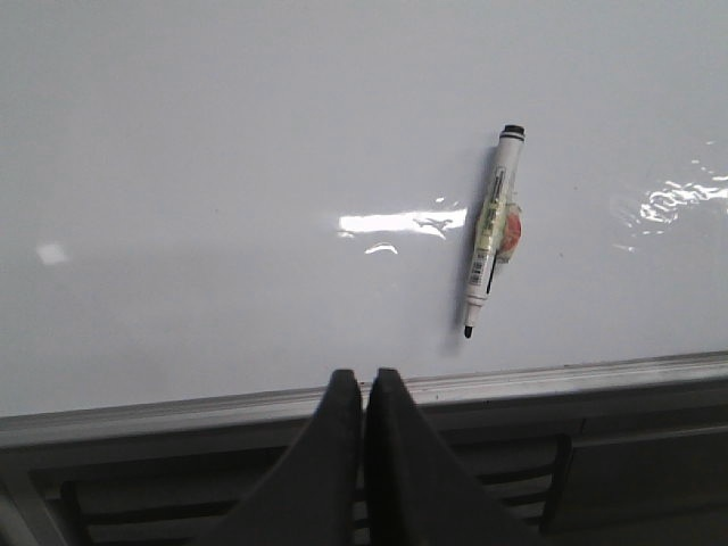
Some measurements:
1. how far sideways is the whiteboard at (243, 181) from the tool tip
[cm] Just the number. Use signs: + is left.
+7.3
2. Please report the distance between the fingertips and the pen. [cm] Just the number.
25.1
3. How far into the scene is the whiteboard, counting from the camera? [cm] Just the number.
35.6
